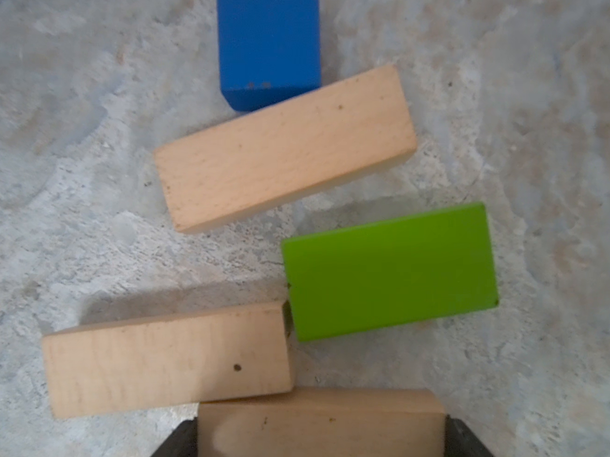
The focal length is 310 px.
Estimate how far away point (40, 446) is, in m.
0.113
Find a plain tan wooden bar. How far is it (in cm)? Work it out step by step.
Position in the image: (329, 137)
Edge pixels: (164, 194), (407, 108)
Size in the image = √((407 − 164)² + (194 − 108)²) = 258 px
True size ≈ 7.6 cm
Depth = focal length × true size / size in the image = 310 × 7.6 / 258 = 9.1 cm
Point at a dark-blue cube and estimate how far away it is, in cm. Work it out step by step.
Position in the image: (267, 7)
Edge pixels: (219, 43), (319, 40)
Size in the image = √((319 − 219)² + (43 − 40)²) = 100 px
True size ≈ 3.0 cm
Depth = focal length × true size / size in the image = 310 × 3.0 / 100 = 9.3 cm
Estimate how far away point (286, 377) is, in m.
0.097
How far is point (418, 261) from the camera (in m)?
0.093
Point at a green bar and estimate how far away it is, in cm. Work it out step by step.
Position in the image: (403, 270)
Edge pixels: (289, 290), (491, 253)
Size in the image = √((491 − 289)² + (290 − 253)²) = 205 px
True size ≈ 6.0 cm
Depth = focal length × true size / size in the image = 310 × 6.0 / 205 = 9.1 cm
